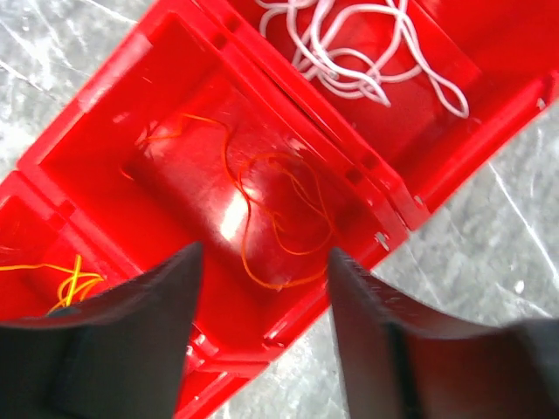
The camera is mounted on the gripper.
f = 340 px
In camera coordinates, the surface at [73, 100] has a depth of 162 millimetres.
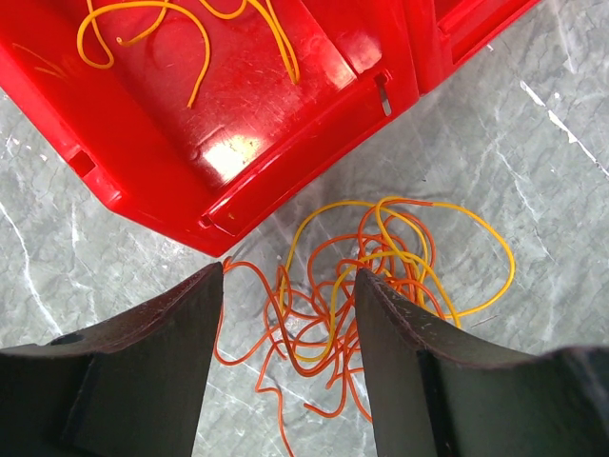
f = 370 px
In camera coordinates, the surface at [289, 51] has a depth of 186 millimetres.
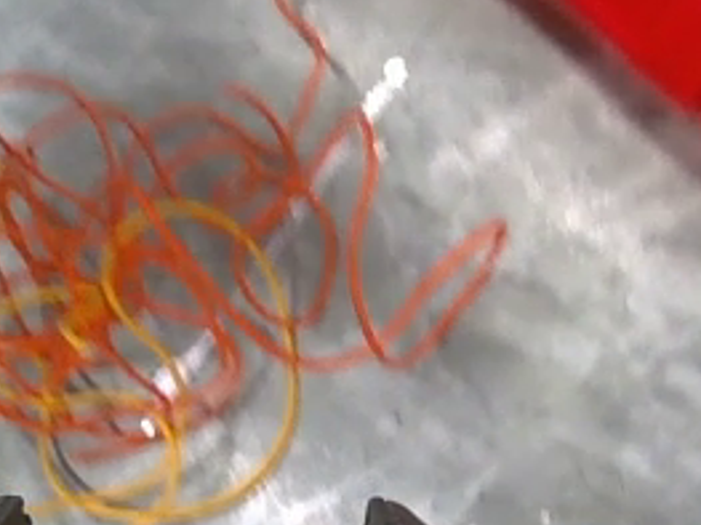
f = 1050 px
In camera coordinates, the surface at [390, 451] has a depth of 250 millimetres.
